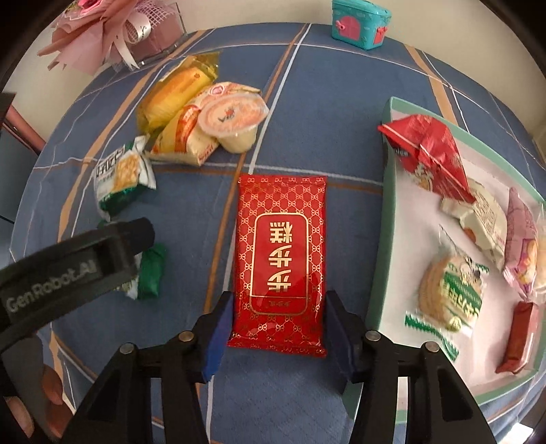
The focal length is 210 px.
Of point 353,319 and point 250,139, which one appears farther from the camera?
point 250,139

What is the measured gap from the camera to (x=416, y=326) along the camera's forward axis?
0.309ft

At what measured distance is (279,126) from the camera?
15.5cm

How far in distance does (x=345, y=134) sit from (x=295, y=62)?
0.434 feet

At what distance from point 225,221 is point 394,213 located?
10.5 centimetres

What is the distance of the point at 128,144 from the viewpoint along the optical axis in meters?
0.133

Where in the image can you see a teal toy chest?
[361,22]

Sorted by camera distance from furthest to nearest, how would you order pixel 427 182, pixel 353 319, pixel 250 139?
pixel 250 139, pixel 427 182, pixel 353 319

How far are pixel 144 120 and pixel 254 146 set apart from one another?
0.341 ft

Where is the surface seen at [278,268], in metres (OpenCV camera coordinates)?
(0.001, 0.015, 0.117)

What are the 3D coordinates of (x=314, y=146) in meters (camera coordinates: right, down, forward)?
(0.029, -0.072, 0.148)

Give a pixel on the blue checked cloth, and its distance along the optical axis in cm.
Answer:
[307,119], 15.5 cm

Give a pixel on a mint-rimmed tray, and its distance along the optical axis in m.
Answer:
(385, 239), 0.110 m

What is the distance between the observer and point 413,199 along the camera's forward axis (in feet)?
0.426

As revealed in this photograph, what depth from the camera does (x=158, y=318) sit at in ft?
0.398

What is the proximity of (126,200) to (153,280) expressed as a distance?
0.253ft

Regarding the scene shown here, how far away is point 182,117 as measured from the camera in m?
0.121

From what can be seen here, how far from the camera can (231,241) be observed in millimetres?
132

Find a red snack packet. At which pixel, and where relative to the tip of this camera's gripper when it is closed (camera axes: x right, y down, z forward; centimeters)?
(280, 259), offset (0.1, -2.6, -1.1)

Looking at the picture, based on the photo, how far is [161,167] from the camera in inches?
6.05

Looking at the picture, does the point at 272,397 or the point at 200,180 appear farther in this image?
the point at 200,180
